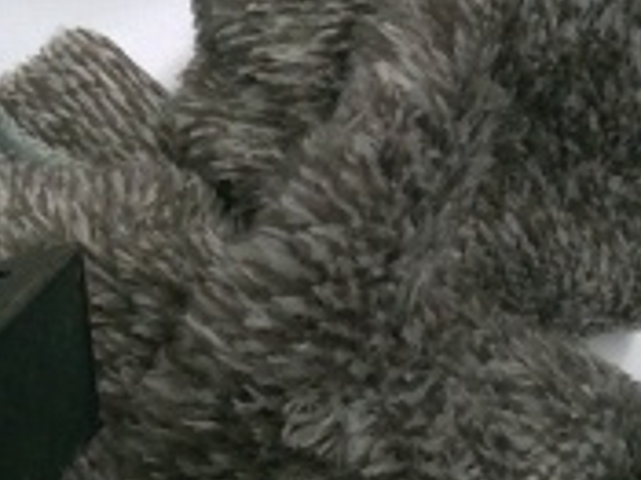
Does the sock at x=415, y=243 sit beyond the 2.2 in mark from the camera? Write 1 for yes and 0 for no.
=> 1
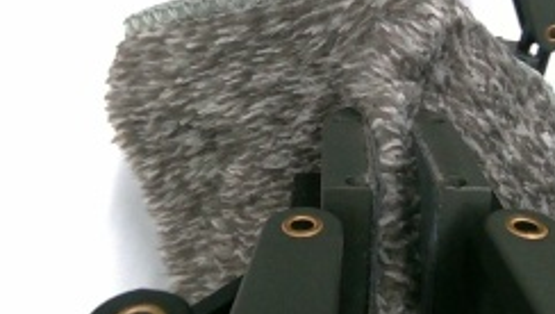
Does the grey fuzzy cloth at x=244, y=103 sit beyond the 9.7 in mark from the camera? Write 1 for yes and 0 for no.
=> 0
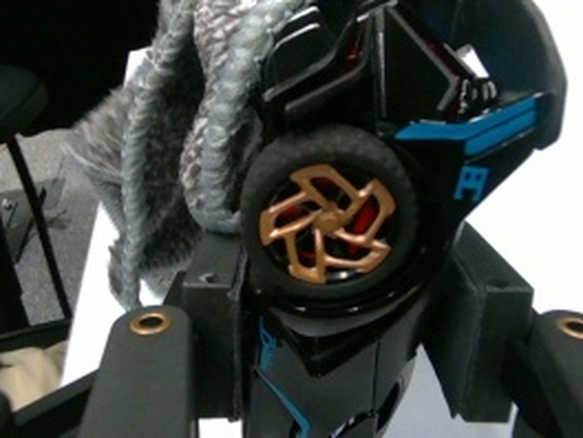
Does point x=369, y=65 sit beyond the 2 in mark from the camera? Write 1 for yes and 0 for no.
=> 1
